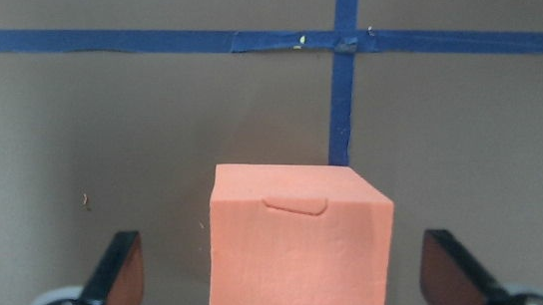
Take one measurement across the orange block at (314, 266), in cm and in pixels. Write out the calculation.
Real span ~ 5.9 cm
Opposite edges: (211, 263), (386, 269)
Span in pixels = sqrt((386 - 211)**2 + (269 - 263)**2) = 175 px
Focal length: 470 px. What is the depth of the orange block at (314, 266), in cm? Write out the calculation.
Distance = focal length * real span / span in pixels = 470 * 5.9 / 175 = 15.8 cm
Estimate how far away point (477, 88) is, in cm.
21.2
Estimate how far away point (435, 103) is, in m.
0.212
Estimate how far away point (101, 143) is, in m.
0.211
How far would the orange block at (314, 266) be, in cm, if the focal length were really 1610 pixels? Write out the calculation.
Distance = focal length * real span / span in pixels = 1610 * 5.9 / 175 = 54.3 cm
